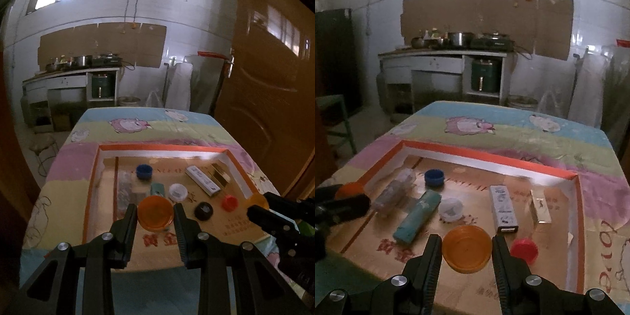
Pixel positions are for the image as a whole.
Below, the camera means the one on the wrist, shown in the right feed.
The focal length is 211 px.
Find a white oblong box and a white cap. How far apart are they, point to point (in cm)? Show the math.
White oblong box: pixel (504, 210), depth ≈ 25.0 cm
White cap: pixel (451, 210), depth ≈ 25.2 cm
Gap in the image plane ≈ 6.3 cm
Depth gap = 25.2 - 25.0 = 0.2 cm
Straight-line distance = sqrt(gap in the image plane^2 + depth gap^2) = sqrt(6.3^2 + 0.2^2) = 6.3 cm
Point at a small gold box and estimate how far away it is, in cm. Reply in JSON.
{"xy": [541, 207], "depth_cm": 25.0}
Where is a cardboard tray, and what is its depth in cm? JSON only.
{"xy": [573, 225], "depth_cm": 24.0}
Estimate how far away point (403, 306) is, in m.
0.07
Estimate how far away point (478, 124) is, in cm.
48.3
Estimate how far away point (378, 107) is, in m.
2.46
